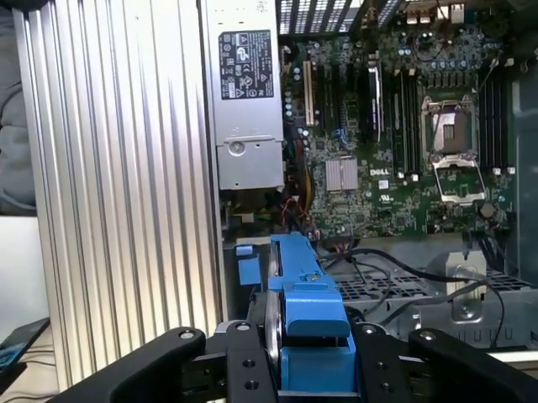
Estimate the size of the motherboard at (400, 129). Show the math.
Physical size ≈ 31.7 cm
Endpoints: (289, 137), (510, 123)
Size in the image = sqrt((510 - 289)^2 + (137 - 123)^2) = 221 px
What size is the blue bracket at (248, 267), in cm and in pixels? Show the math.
Physical size ≈ 4.1 cm
Endpoints: (246, 245), (251, 284)
Size in the image = sqrt((251 - 246)^2 + (284 - 245)^2) = 39 px
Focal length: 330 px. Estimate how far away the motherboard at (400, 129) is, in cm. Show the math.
Distance from the camera = focal length * physical size / size in the image = 330 * 31.7 / 221 = 47.3 cm
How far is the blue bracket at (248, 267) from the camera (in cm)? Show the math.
Distance from the camera = focal length * physical size / size in the image = 330 * 4.1 / 39 = 34.7 cm
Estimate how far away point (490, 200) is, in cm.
47.0
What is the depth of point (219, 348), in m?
0.100
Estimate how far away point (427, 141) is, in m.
0.462
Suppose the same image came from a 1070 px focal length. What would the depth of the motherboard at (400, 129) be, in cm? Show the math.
Distance from the camera = focal length * physical size / size in the image = 1070 * 31.7 / 221 = 153.5 cm
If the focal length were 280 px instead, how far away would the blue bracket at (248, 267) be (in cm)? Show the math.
Distance from the camera = focal length * physical size / size in the image = 280 * 4.1 / 39 = 29.4 cm
